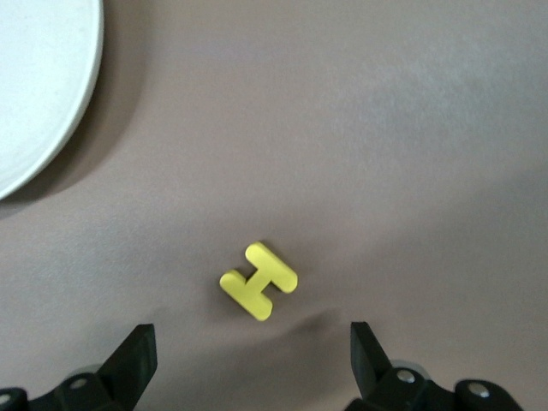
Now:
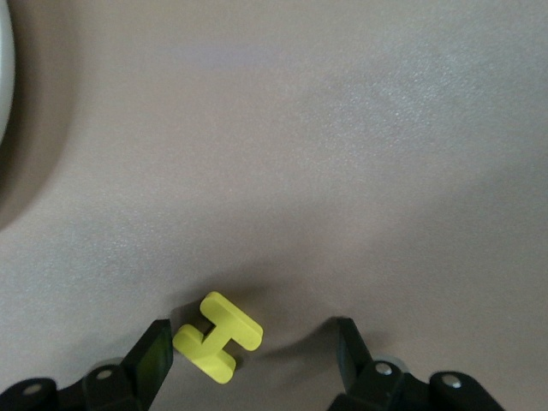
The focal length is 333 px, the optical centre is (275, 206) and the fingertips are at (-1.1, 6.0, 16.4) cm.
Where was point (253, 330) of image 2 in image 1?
[290, 275]
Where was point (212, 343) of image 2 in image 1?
[254, 285]
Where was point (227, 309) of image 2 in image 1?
[268, 256]
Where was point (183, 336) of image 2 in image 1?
[229, 279]
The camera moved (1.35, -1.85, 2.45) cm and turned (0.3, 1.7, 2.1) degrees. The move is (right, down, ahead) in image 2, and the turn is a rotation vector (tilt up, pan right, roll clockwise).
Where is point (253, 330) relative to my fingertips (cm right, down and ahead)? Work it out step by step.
In image 1: (290, 275)
Lens distortion: small
Without the rotation = (290, 275) rotated by (-0.3, -1.7, -2.1) degrees = (283, 276)
Parallax in y = 276 - 330 = -54 px
Pixels from centre = 276 - 206 = 70 px
Depth = (focal length * move down - pixels from centre * move ahead) / parallax = (333 * (-1.85) - 70 * 2.45) / (-54) = (-616.05 - 171.5) / (-54) = -787.55 / (-54) = 14.6 cm
Right of the camera = (x - centre x) * depth / focal length = (253 - 275) * 14.6 / 333 = -1.0 cm
Down from the camera = (y - centre y) * depth / focal length = (330 - 206) * 14.6 / 333 = 5.4 cm
From the fingertips = (right, down, depth) - fingertips = (-1.0, 5.4, 14.6) - (-1.1, 6.0, 16.4) = (0.1, -0.6, -1.8) cm
Between the fingers? yes
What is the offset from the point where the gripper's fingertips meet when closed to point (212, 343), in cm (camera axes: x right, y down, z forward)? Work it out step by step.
In image 1: (254, 285)
Lens distortion: small
Without the rotation = (254, 285) rotated by (-0.3, -1.7, -2.1) degrees = (247, 288)
Parallax in y = 288 - 343 = -55 px
Pixels from centre = 288 - 206 = 82 px
Depth = (focal length * move down - pixels from centre * move ahead) / parallax = (333 * (-1.85) - 82 * 2.45) / (-55) = (-616.05 - 200.9) / (-55) = -816.95 / (-55) = 14.9 cm
Right of the camera = (x - centre x) * depth / focal length = (212 - 275) * 14.9 / 333 = -2.8 cm
Down from the camera = (y - centre y) * depth / focal length = (343 - 206) * 14.9 / 333 = 6.1 cm
From the fingertips = (right, down, depth) - fingertips = (-2.8, 6.1, 14.9) - (-1.1, 6.0, 16.4) = (-1.7, 0.1, -1.5) cm
Between the fingers? yes
